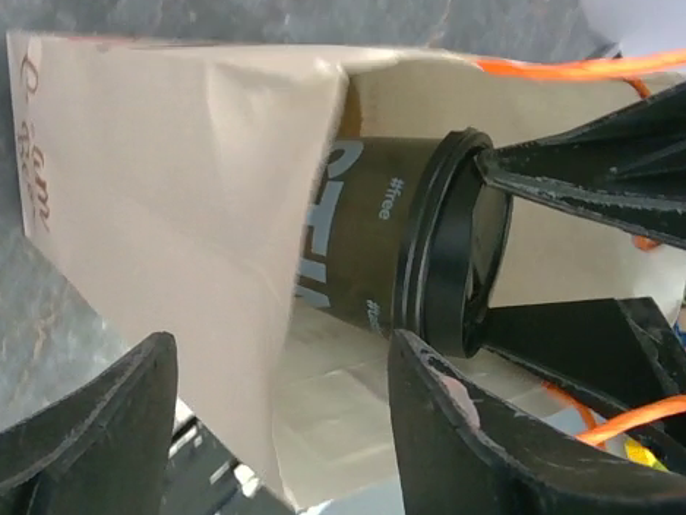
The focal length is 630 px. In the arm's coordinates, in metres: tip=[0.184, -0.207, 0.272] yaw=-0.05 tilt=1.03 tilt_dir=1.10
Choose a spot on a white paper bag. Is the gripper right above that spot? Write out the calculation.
White paper bag: at (176, 133)
Going straight down, the gripper lands at: (113, 313)
Gap right in the image ~ -0.002 m
Gap up in the image ~ 0.058 m
Image right, in the arm's axes = (cos(yaw), sin(yaw)) = (cos(-0.05), sin(-0.05)) = (0.999, -0.050)
Image up, in the arm's axes = (-sin(yaw), cos(yaw)) = (0.050, 0.999)
Move = gap right * image right + gap up * image up = -0.002 * (0.999, -0.050) + 0.058 * (0.050, 0.999) = (0.001, 0.058) m
Target = tip + move = (0.184, -0.207) + (0.001, 0.058) = (0.185, -0.149) m
Length of the move = sqrt(0.001**2 + 0.058**2) = 0.058 m
Lined up (within 0.02 m)? 0.058 >= 0.02, so no
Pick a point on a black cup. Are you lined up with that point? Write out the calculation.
Black cup: at (408, 221)
Going straight down, the gripper lands at: (113, 313)
Gap right in the image ~ 0.066 m
Gap up in the image ~ 0.032 m
Image right, in the arm's axes = (cos(yaw), sin(yaw)) = (cos(-0.05), sin(-0.05)) = (0.999, -0.050)
Image up, in the arm's axes = (-sin(yaw), cos(yaw)) = (0.050, 0.999)
Move = gap right * image right + gap up * image up = 0.066 * (0.999, -0.050) + 0.032 * (0.050, 0.999) = (0.068, 0.029) m
Target = tip + move = (0.184, -0.207) + (0.068, 0.029) = (0.252, -0.178) m
Length of the move = sqrt(0.068**2 + 0.029**2) = 0.074 m
Lined up (within 0.02 m)? 0.074 >= 0.02, so no
